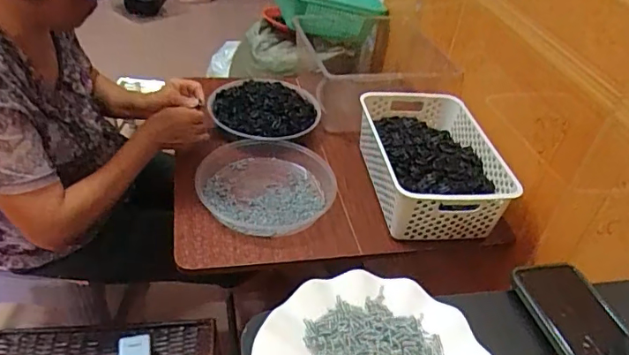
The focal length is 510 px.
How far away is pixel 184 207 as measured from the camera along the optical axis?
0.842 m

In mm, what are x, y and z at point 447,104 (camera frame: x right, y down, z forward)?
(269, -147, 1021)

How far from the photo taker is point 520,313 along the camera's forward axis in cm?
47.2

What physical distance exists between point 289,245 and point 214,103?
1.296 feet

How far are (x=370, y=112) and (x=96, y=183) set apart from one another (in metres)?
0.522

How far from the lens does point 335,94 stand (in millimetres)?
1066

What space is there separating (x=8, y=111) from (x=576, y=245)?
82.0cm

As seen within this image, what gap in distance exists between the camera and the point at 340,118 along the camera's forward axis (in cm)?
108.8

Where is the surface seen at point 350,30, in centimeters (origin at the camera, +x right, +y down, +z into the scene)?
(10.4, -42.1, 144.6)

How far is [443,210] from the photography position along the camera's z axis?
795 mm

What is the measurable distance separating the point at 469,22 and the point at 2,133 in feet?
2.950

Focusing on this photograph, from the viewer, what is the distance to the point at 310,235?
2.674ft

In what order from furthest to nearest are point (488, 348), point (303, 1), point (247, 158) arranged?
1. point (303, 1)
2. point (247, 158)
3. point (488, 348)

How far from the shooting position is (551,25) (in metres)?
0.809

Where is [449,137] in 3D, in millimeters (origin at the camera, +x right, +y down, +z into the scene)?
(270, -80, 1011)

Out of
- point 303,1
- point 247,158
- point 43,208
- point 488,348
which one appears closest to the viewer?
point 488,348

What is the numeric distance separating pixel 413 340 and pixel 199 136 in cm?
62.0

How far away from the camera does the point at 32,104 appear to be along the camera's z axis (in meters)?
0.751

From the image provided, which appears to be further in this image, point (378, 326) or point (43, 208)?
point (43, 208)

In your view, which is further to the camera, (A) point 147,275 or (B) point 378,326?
(A) point 147,275

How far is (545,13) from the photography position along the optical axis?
0.839 metres

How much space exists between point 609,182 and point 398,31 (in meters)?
0.756

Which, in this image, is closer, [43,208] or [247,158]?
[43,208]
